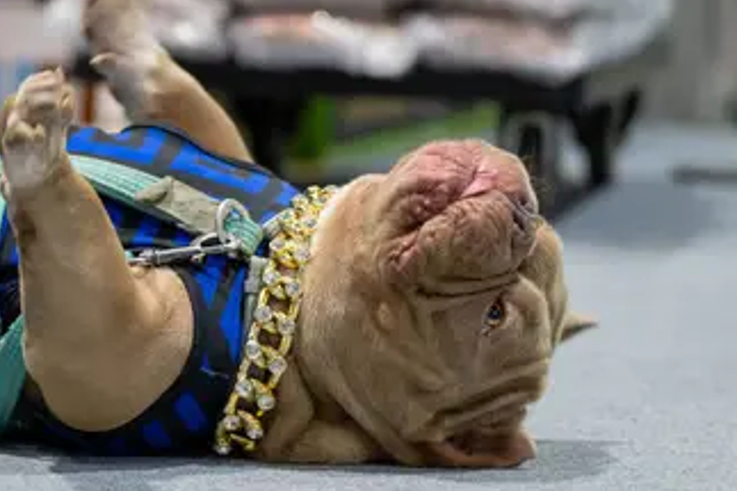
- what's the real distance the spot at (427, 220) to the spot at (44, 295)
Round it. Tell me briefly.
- approx 0.2 m
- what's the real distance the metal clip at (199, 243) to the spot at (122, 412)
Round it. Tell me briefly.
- approx 0.1 m
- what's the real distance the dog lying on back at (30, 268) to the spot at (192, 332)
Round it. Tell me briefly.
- approx 0.1 m
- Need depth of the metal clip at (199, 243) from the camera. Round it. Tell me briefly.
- Roughly 1.5 m.
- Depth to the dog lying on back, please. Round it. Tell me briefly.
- I'd estimate 1.4 m.
